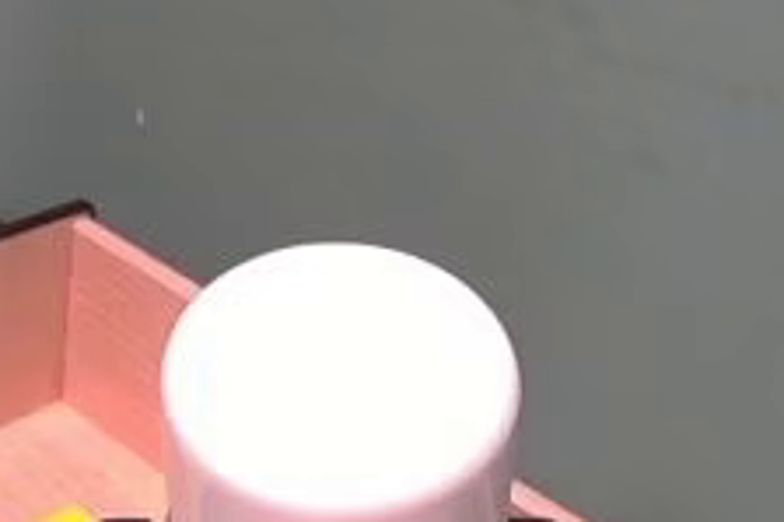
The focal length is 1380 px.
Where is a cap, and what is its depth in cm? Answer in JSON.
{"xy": [337, 380], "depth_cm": 13.1}
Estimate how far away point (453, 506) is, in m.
0.12
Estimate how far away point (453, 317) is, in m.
0.14
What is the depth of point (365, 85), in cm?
45.3
